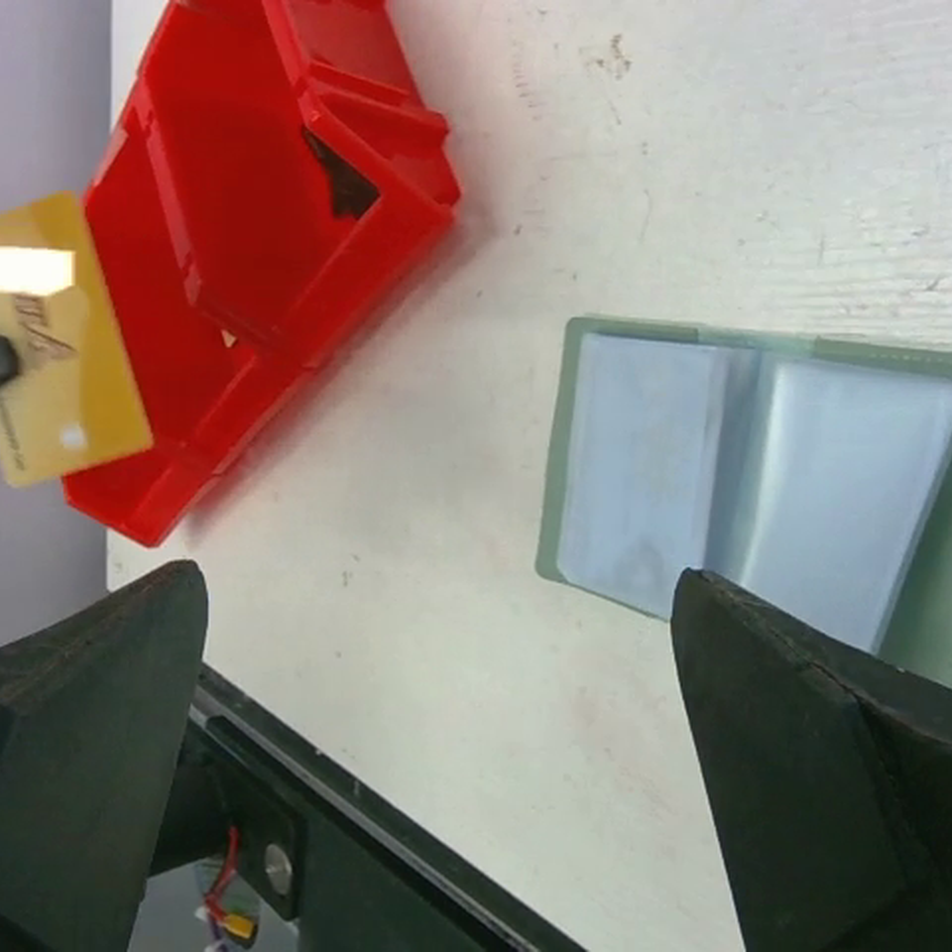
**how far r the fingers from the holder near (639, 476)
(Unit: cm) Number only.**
17.4

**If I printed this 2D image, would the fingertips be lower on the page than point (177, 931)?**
no

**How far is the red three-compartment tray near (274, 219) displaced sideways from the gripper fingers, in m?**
left: 0.089

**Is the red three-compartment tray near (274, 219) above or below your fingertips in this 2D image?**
above

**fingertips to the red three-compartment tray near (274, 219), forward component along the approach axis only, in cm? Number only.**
30.4

